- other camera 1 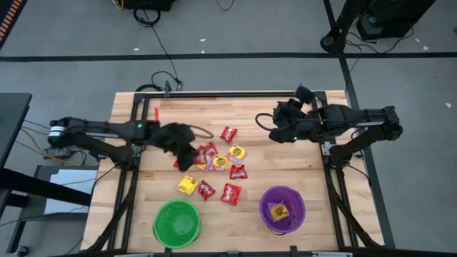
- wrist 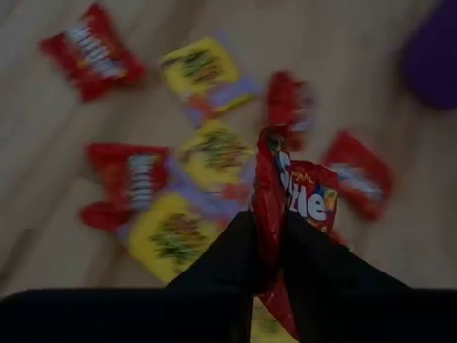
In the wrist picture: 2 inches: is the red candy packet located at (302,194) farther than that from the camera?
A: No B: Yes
B
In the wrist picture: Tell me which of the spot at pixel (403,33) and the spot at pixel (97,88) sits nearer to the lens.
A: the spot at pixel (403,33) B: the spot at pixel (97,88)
B
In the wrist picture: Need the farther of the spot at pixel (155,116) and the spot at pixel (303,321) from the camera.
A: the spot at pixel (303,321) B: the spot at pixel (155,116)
B
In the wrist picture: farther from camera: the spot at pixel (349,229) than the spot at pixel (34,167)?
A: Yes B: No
A
